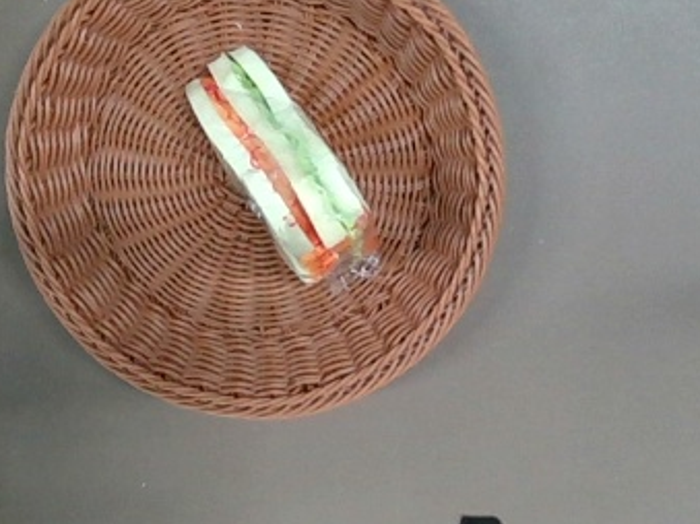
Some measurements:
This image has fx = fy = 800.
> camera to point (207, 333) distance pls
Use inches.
20.8 in
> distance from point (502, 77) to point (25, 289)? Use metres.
0.347 m
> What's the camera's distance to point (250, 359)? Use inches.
20.5 in
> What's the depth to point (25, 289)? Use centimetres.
53.9 cm
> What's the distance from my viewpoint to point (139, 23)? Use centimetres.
48.0 cm
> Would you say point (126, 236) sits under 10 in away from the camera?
no
